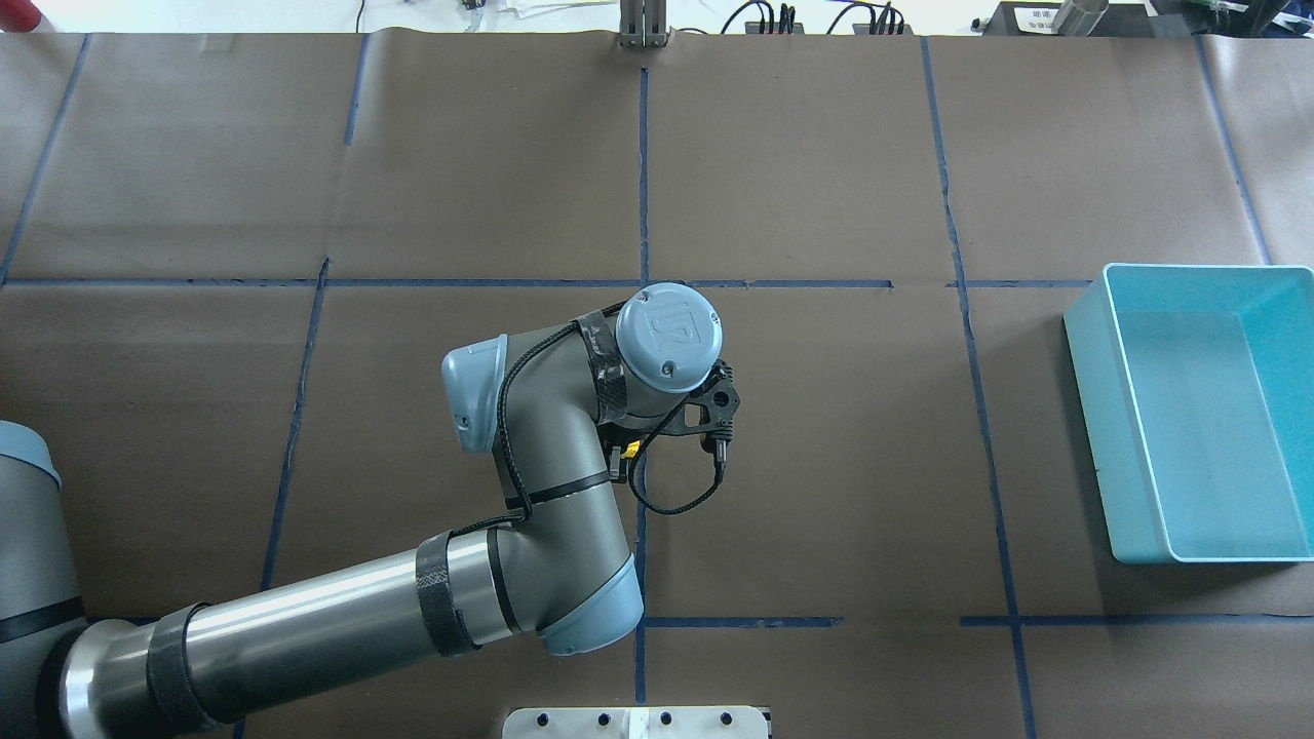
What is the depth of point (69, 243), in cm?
90.6
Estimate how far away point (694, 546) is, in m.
0.786
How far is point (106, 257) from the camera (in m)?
0.899
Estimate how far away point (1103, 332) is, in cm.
79.8
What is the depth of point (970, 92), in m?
1.005
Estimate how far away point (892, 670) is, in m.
0.742
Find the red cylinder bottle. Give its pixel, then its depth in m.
(15, 15), 1.141 m
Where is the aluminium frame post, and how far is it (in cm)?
(631, 17), 98.4 cm
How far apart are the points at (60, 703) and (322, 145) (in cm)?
74.7
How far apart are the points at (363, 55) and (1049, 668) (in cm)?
115.3
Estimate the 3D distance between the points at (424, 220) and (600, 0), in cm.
54.4
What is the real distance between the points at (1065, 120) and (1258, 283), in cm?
31.8
